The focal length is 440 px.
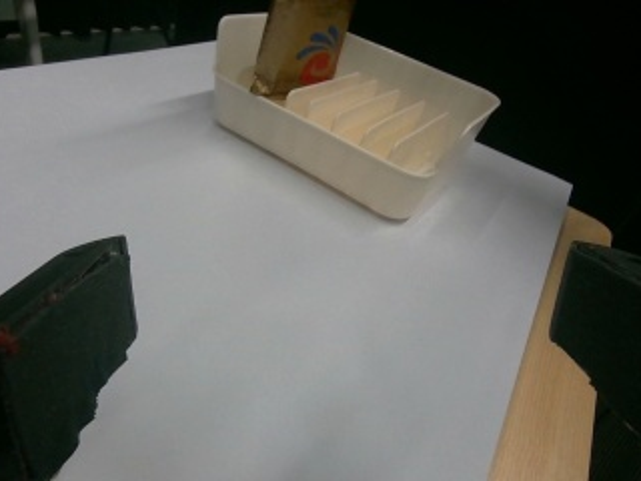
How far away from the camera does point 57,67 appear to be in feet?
1.395

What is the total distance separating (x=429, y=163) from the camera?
1.396 ft

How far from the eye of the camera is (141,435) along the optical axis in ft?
0.594

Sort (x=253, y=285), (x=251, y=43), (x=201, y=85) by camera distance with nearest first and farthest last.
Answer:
(x=253, y=285) < (x=251, y=43) < (x=201, y=85)

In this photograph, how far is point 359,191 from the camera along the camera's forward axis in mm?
356

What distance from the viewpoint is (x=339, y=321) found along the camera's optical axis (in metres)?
0.263

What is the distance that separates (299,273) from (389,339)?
71 mm

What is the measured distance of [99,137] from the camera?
0.348 meters

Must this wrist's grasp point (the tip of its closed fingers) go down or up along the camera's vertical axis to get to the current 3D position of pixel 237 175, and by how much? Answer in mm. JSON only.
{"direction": "up", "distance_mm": 61}

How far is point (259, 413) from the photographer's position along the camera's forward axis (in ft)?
0.668

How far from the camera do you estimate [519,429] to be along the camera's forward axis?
25.9 cm

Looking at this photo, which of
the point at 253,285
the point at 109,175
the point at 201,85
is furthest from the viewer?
the point at 201,85

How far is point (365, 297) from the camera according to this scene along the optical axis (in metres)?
0.284

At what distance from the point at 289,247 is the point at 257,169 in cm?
10.0

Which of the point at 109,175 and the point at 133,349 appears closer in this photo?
the point at 133,349

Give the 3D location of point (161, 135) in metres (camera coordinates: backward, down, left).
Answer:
(-0.375, -0.092, 0.140)

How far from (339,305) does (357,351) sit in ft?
0.113

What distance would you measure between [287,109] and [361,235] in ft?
0.405

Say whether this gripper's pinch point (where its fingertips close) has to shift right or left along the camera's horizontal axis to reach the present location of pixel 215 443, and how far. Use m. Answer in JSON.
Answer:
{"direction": "left", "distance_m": 0.051}

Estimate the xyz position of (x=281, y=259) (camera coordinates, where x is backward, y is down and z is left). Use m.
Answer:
(-0.291, 0.013, 0.026)

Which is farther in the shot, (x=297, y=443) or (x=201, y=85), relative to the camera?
(x=201, y=85)

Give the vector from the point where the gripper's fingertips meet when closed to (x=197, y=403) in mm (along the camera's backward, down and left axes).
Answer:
(-85, 68, 62)

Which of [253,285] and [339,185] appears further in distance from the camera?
[339,185]

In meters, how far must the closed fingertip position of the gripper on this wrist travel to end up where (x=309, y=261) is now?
0.184

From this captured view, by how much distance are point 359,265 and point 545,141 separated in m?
0.479

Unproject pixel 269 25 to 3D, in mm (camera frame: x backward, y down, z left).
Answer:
(-354, -177, 42)

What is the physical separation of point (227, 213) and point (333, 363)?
0.138 m
